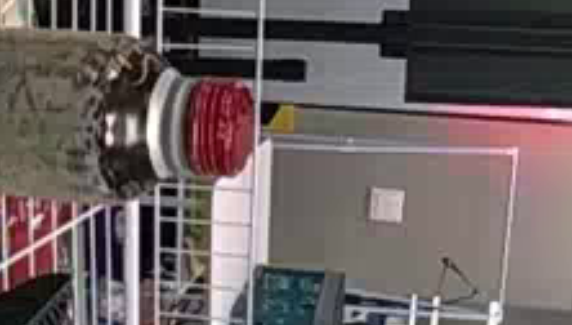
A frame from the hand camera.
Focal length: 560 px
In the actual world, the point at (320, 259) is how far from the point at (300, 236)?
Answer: 0.12 m.
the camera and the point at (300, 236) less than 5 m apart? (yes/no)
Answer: Yes.
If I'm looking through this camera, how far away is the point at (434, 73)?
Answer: 1.34 m.
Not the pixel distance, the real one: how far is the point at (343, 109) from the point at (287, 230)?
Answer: 0.53 m.
